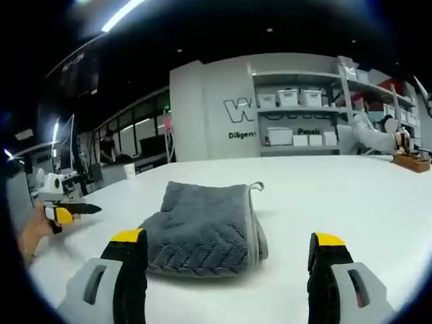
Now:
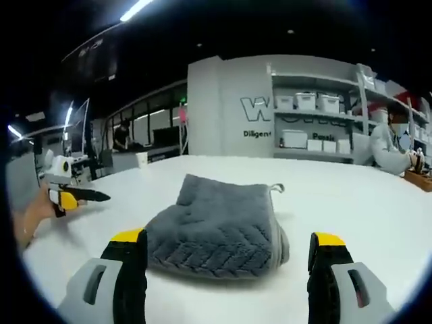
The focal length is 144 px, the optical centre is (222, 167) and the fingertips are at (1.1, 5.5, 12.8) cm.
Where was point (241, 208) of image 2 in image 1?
[219, 209]
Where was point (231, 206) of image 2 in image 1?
[210, 208]
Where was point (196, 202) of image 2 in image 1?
[178, 207]
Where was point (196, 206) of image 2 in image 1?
[177, 210]
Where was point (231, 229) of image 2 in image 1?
[207, 229]
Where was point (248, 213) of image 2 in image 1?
[225, 213]
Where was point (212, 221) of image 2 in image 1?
[192, 223]
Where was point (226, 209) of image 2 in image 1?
[205, 211]
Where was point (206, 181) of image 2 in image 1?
[187, 186]
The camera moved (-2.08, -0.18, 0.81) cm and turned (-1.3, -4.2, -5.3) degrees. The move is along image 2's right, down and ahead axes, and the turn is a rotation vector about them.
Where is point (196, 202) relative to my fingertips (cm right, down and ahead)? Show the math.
Match in image 1: (178, 207)
Lens distortion: too large to triangulate
Estimated depth ≈ 21.3 cm
Right of the camera = (x − centre x) × depth / focal length = (196 − 222) × 21.3 / 144 = -3.8 cm
Down from the camera = (y − centre y) × depth / focal length = (202 − 167) × 21.3 / 144 = 5.2 cm
From the fingertips = (right, down, depth) − fingertips = (-3.8, 5.2, 21.3) − (1.1, 5.5, 12.8) = (-4.9, -0.3, 8.5) cm
Between the fingers? no
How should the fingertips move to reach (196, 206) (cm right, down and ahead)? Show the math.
Match in image 1: (177, 210)
Lens distortion: too large to triangulate
Estimated depth ≈ 20.2 cm
Right of the camera ≈ -3.9 cm
Down from the camera ≈ 5.7 cm
From the fingertips = (right, down, depth) − fingertips = (-3.9, 5.7, 20.2) − (1.1, 5.5, 12.8) = (-5.0, 0.2, 7.4) cm
Between the fingers? no
